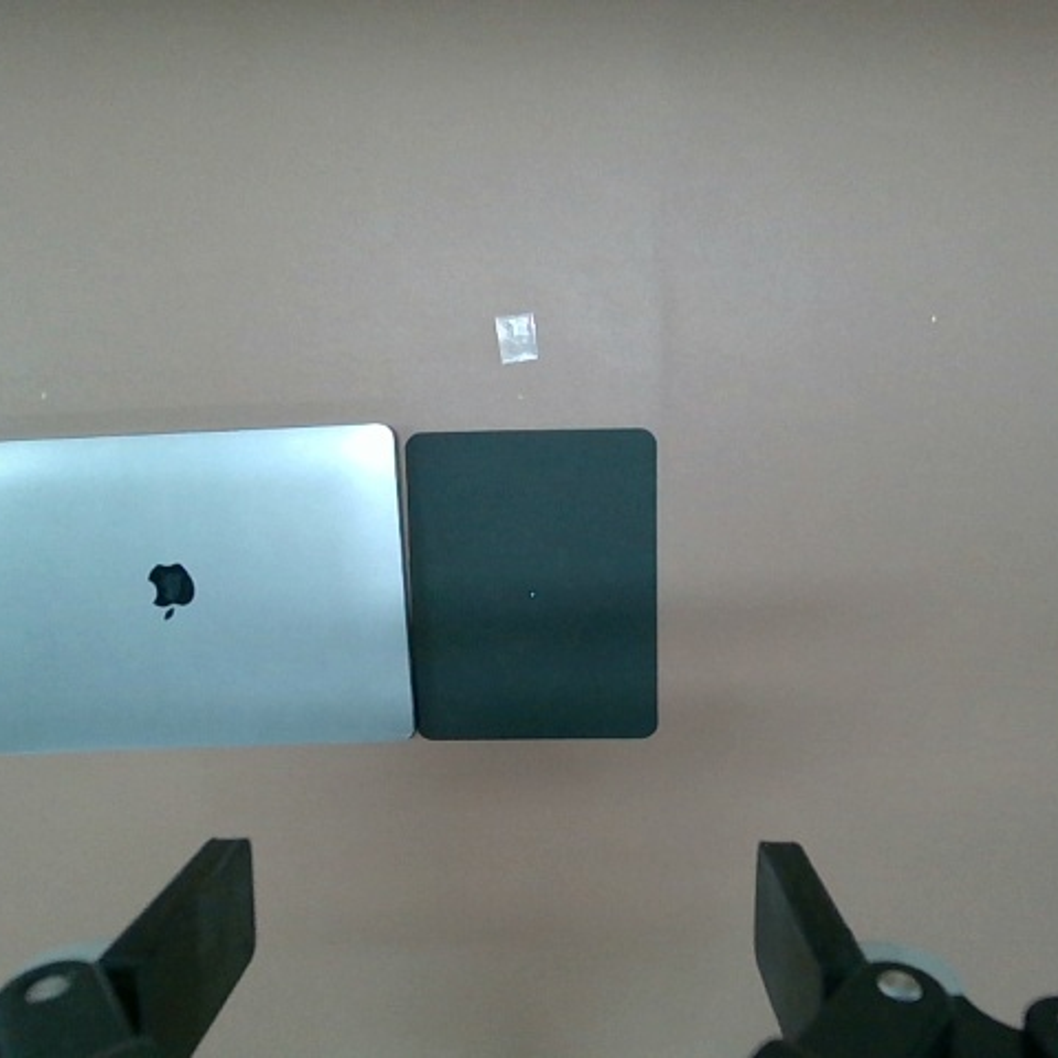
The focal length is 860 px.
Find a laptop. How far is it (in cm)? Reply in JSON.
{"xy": [164, 589], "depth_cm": 56.2}
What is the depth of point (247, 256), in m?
0.544
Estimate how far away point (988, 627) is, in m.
0.564
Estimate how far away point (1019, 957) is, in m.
0.593
